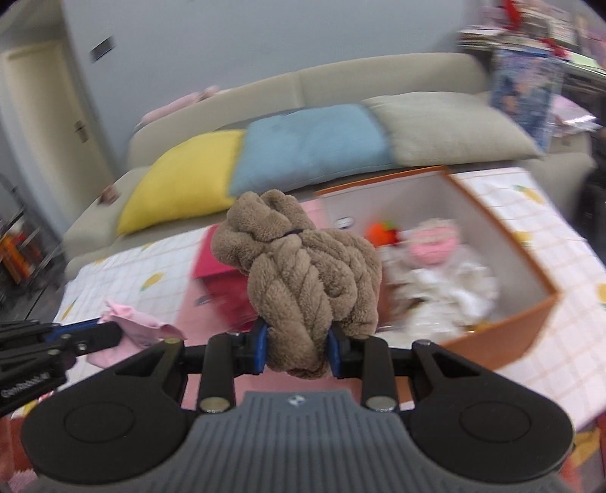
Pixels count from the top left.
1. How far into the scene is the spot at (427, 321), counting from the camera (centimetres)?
25.8 cm
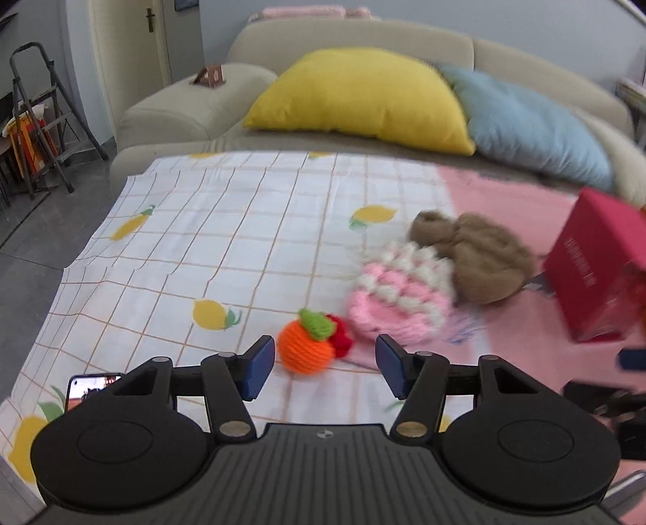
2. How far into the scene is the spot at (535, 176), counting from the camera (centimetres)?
52.0 cm
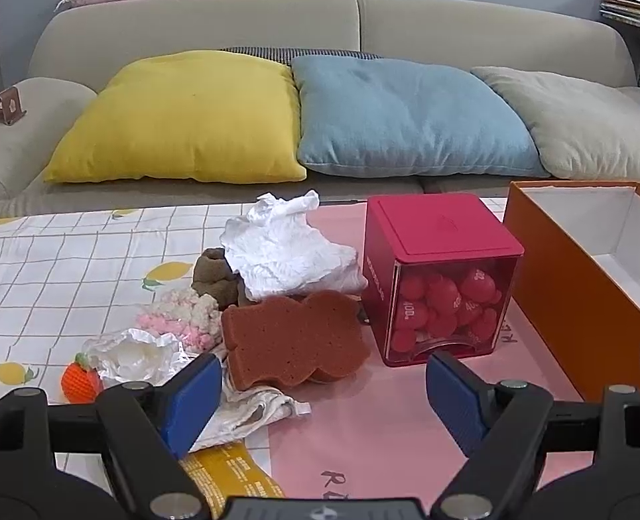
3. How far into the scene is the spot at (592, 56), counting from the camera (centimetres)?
139.3 cm
